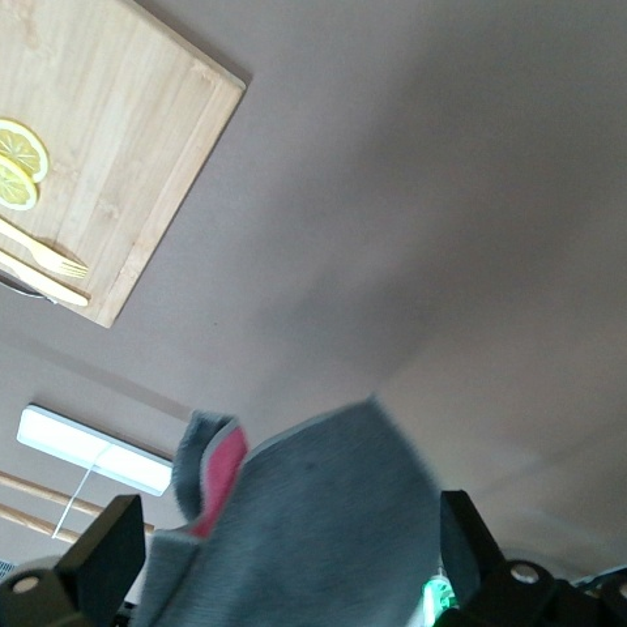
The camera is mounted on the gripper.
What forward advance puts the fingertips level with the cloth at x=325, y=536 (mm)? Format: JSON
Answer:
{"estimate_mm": 82}
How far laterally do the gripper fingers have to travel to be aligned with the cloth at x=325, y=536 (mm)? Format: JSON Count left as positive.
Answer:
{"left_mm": -11}
